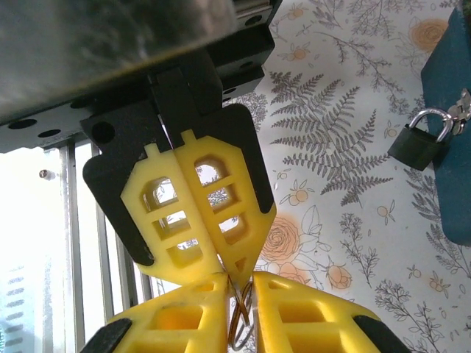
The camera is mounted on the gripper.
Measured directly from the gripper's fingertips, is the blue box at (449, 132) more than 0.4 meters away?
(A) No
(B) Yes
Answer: A
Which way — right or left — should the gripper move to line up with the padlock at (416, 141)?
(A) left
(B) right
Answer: B
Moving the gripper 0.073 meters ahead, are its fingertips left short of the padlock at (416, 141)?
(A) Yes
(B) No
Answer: A
